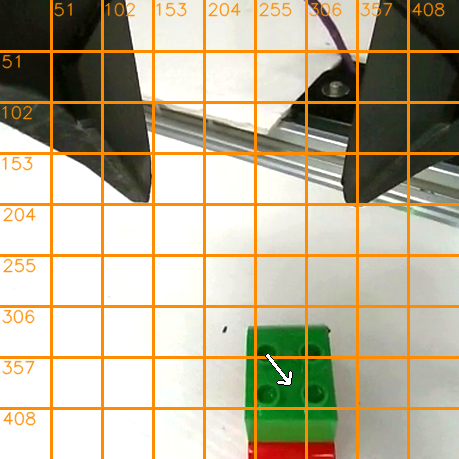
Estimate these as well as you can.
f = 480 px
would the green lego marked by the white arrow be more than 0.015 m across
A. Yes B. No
A. Yes
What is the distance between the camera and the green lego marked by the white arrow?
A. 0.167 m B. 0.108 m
A. 0.167 m
